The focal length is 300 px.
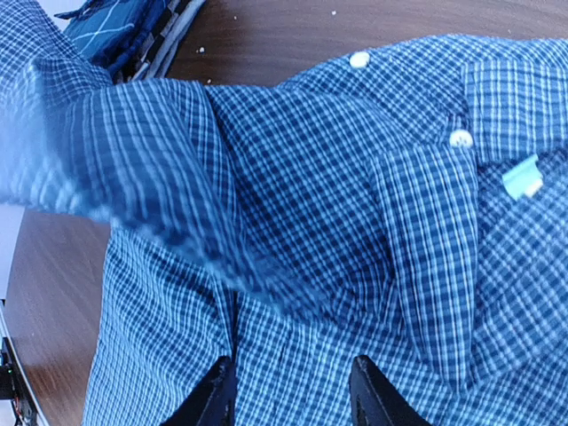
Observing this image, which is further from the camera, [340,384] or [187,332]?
[187,332]

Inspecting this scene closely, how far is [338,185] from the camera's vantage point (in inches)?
5.58

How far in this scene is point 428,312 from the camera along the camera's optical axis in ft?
0.377

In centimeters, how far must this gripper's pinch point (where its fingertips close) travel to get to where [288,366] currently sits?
6.8

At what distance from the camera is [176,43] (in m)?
0.281

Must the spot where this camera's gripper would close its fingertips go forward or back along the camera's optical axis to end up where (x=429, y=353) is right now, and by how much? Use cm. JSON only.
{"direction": "forward", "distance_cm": 2.2}

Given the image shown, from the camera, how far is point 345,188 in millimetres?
141

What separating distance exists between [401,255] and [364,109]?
75mm

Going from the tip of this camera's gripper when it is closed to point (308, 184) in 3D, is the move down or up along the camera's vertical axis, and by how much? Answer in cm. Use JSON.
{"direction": "up", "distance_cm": 6.8}

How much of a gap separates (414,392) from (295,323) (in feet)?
0.244

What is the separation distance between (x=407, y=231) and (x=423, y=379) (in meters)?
0.076

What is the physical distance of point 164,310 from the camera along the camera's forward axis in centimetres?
18.6

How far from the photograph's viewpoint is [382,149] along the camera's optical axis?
139mm

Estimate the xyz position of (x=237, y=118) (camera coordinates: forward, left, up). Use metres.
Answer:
(0.154, 0.027, 0.049)

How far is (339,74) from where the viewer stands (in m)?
0.161

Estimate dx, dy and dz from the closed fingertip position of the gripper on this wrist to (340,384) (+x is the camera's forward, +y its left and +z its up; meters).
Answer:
(0.046, -0.025, -0.036)

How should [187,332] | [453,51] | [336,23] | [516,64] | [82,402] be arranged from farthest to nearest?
[82,402] > [336,23] > [187,332] > [453,51] > [516,64]

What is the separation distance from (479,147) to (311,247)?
9.6 cm

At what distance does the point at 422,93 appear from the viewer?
143 mm

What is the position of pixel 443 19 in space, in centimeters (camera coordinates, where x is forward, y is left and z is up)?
(16.4, -11.0, 13.7)

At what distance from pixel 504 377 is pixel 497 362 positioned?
18 mm

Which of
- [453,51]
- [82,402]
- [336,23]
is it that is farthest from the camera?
[82,402]

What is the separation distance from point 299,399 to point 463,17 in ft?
0.887

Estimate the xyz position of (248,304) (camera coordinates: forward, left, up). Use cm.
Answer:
(17.1, 2.4, -5.5)

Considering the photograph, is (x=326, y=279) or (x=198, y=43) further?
(x=198, y=43)

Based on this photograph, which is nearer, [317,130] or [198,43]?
[317,130]

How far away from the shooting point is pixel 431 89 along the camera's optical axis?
0.464 feet
